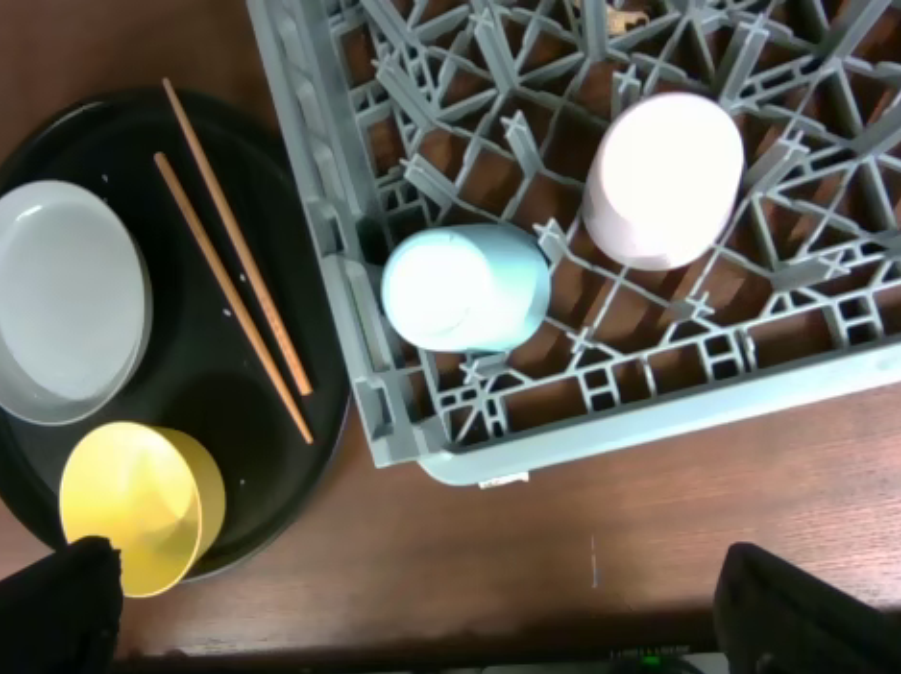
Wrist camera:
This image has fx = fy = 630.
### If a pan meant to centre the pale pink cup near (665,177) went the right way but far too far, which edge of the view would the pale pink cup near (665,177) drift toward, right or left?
left

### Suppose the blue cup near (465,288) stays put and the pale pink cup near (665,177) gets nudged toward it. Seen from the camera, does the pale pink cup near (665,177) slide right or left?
left

